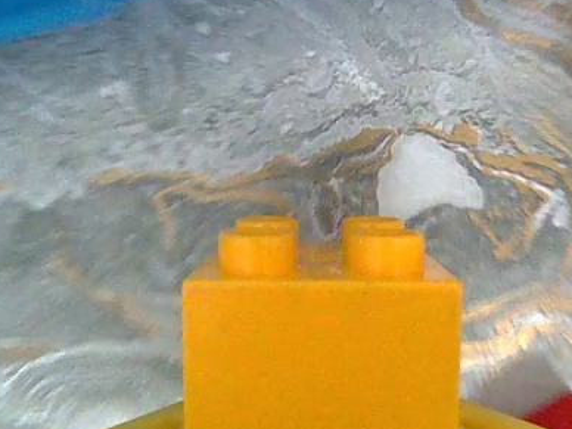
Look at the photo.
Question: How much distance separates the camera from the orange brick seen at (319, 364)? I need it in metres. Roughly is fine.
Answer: About 0.06 metres.

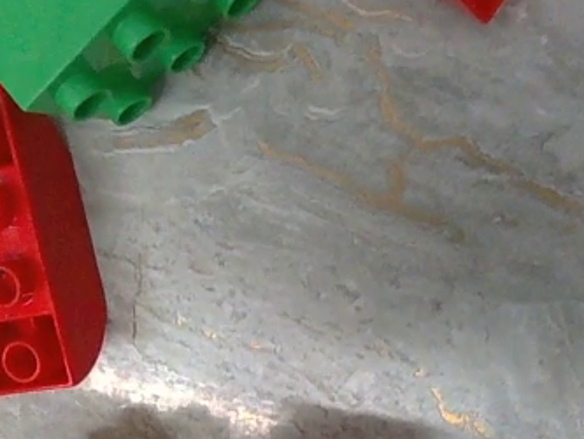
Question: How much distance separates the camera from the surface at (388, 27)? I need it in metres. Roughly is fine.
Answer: About 0.14 metres.

